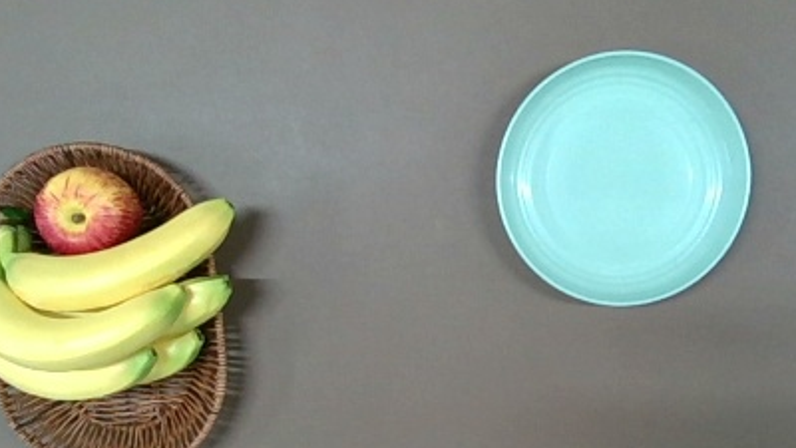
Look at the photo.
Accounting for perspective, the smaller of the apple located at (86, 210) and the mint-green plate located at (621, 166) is the apple.
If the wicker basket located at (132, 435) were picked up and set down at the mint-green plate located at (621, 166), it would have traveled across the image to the right.
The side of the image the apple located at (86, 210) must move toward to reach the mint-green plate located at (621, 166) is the right.
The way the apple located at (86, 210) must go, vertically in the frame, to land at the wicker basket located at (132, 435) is down.
